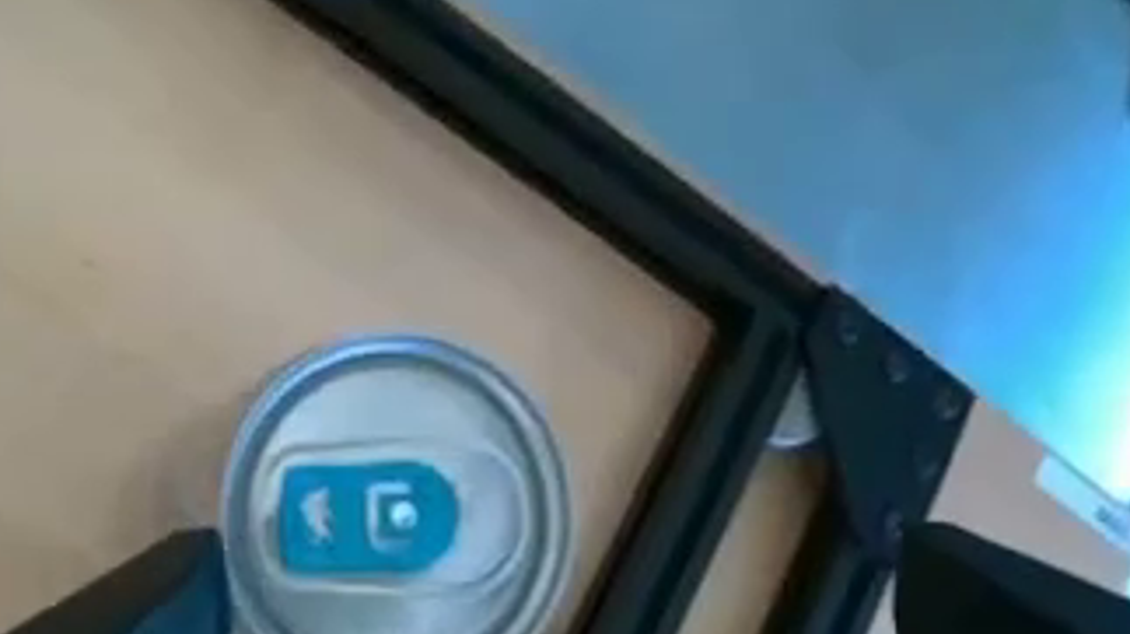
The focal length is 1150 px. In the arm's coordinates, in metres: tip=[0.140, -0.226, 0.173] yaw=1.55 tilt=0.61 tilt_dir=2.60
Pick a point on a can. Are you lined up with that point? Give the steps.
Can: at (397, 499)
Where the gripper would land if lowered vertically: (393, 582)
Error right in the picture ≈ 0.000 m
Error up in the picture ≈ 0.011 m
Picture right, in the arm's axes = (cos(yaw), sin(yaw)) = (cos(1.55), sin(1.55)) = (0.021, 1.000)
Picture up, in the arm's axes = (-sin(yaw), cos(yaw)) = (-1.000, 0.021)
Move = error right × picture right + error up × picture up = 0.000 × (0.021, 1.000) + 0.011 × (-1.000, 0.021) = (-0.011, 0.000) m
Target = tip + move = (0.140, -0.226) + (-0.011, 0.000) = (0.129, -0.226) m
Length of the move = √((-0.011)² + 0.000²) = 0.011 m
Lined up (within 0.02 m)? 0.011 < 0.02, so yes
